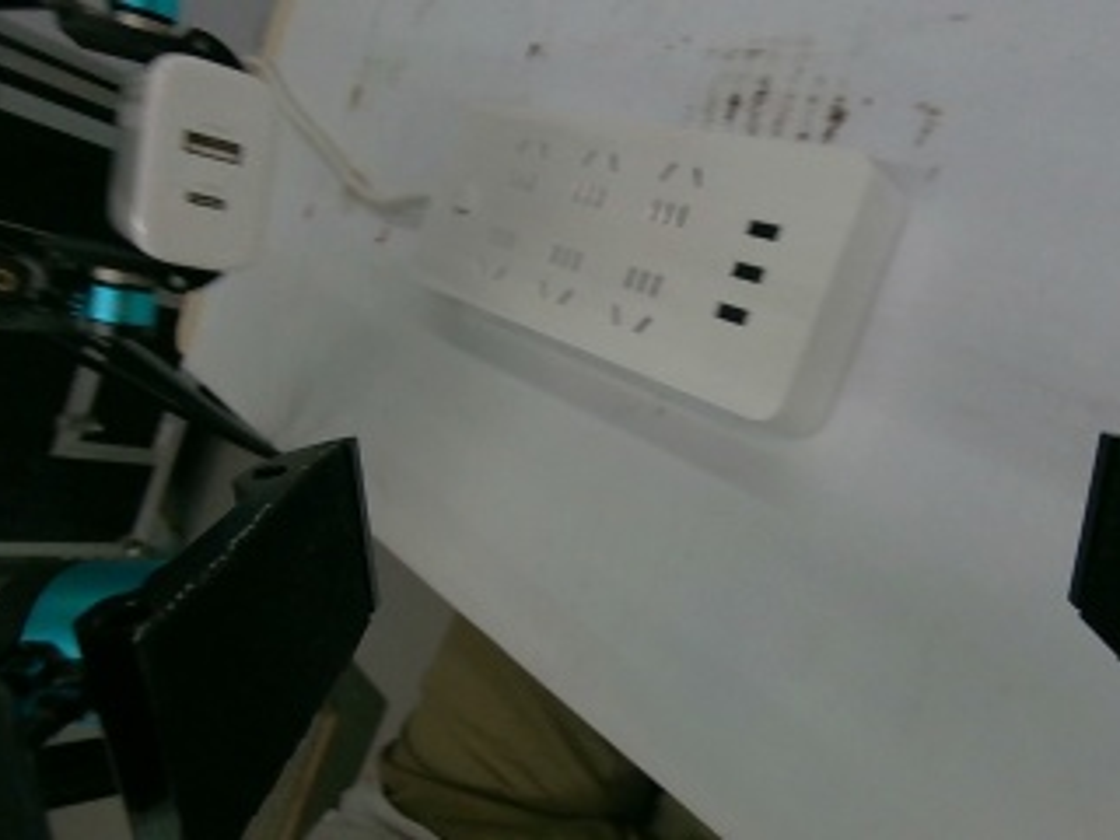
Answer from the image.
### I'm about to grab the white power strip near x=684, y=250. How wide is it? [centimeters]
8.3cm

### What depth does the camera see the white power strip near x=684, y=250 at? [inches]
10.2in

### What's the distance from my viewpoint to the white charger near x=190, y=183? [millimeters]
176mm

